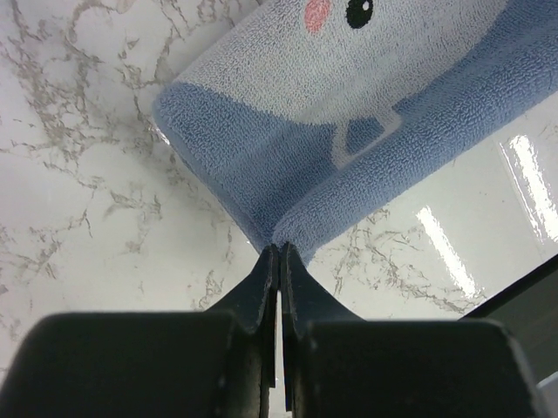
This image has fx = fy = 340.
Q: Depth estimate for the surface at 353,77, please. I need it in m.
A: 0.17
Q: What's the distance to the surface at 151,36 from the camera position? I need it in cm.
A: 16
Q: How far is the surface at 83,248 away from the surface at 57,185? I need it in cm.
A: 4
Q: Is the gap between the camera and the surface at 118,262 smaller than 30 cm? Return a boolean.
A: true
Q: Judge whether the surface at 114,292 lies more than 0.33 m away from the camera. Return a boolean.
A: false
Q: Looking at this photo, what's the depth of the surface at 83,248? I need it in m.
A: 0.19
